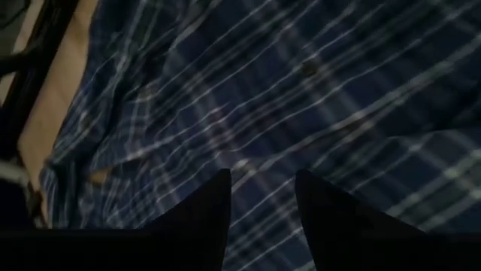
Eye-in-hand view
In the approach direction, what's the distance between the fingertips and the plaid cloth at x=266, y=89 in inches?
5.2 inches
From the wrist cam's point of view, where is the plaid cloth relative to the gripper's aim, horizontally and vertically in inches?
0.5 inches to the right, 0.7 inches up
